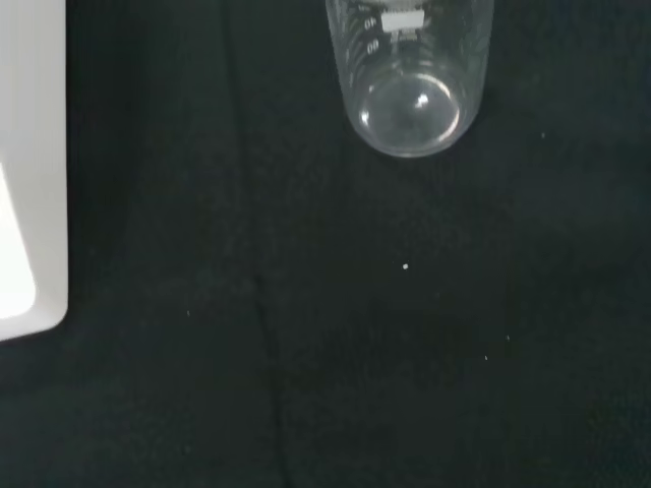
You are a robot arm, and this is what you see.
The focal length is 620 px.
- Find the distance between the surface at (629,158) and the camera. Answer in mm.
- The surface at (629,158) sits about 211 mm away.
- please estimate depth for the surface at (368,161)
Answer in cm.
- It's 22.3 cm away.
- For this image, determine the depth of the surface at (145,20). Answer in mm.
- 266 mm or so.
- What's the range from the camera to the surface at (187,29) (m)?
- The surface at (187,29) sits about 0.261 m away.
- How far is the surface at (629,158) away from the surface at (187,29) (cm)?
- Best guess: 17.8 cm.
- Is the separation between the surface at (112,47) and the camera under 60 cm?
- yes
